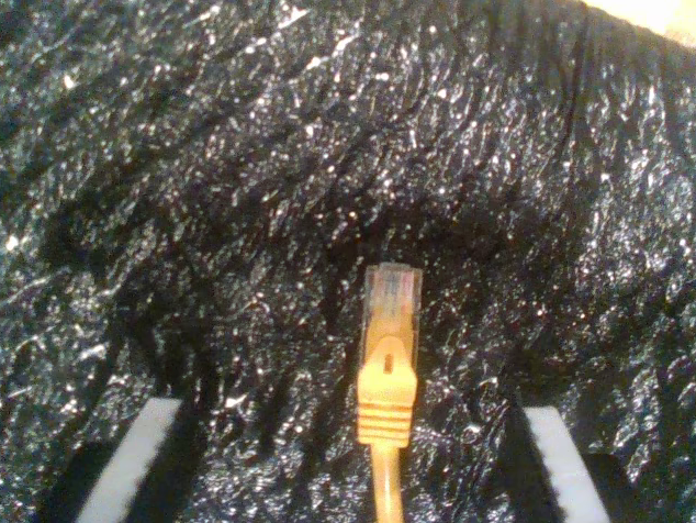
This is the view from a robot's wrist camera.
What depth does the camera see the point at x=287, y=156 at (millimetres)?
126

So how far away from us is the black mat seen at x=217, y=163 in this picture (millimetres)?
126

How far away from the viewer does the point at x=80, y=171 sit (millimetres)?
125

